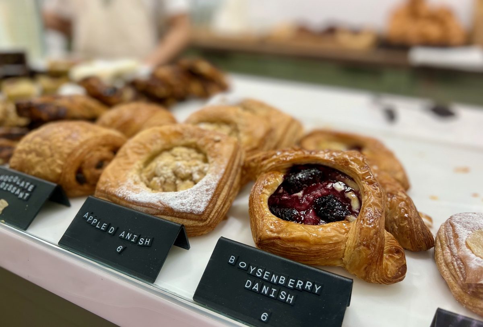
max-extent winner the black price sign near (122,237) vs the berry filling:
black price sign
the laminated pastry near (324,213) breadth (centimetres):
8.4
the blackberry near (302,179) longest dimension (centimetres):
3.0
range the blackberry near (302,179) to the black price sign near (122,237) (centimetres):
13.2
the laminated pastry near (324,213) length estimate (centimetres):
11.8
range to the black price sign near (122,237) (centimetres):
35.3
